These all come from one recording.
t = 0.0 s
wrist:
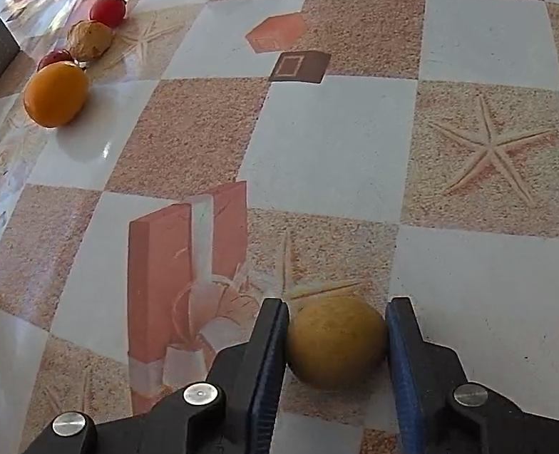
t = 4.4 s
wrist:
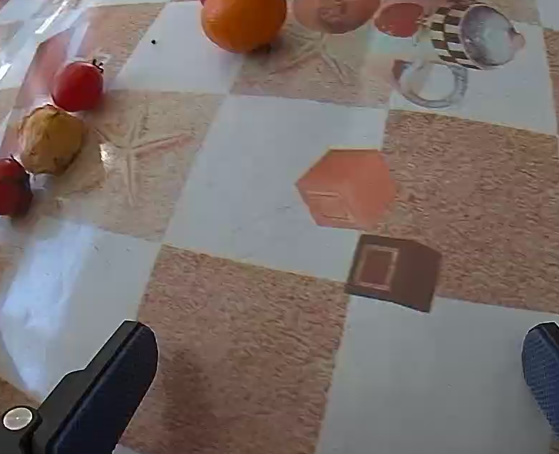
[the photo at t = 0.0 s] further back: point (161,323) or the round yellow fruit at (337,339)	point (161,323)
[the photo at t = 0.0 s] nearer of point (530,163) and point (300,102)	point (530,163)
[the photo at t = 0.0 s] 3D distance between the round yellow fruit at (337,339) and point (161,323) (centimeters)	6.9
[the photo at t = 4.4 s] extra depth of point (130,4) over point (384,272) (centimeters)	9.4
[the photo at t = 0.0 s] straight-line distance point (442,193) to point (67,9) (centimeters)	32.2
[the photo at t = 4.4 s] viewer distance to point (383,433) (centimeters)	10.4
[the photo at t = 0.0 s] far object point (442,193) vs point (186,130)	point (186,130)
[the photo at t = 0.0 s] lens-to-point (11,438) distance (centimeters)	14.2
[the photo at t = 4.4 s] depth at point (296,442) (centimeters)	10.8
